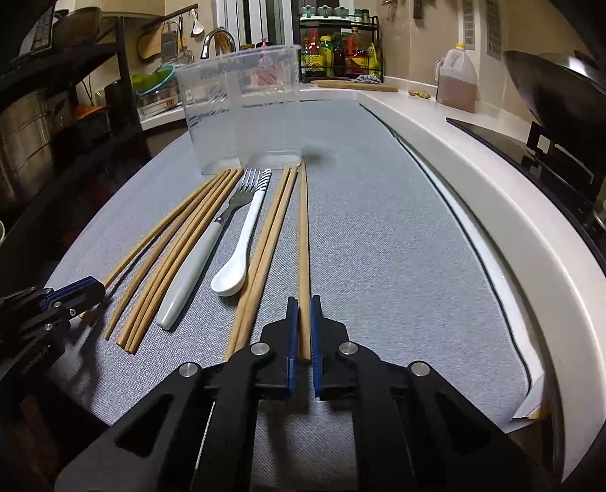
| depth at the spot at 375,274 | 0.152 meters |
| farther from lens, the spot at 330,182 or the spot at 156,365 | the spot at 330,182 |
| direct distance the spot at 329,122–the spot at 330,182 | 0.271 meters |
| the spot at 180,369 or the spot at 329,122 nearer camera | the spot at 180,369 |
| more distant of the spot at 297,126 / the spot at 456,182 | the spot at 297,126 |
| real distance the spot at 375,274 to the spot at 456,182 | 0.145 meters |
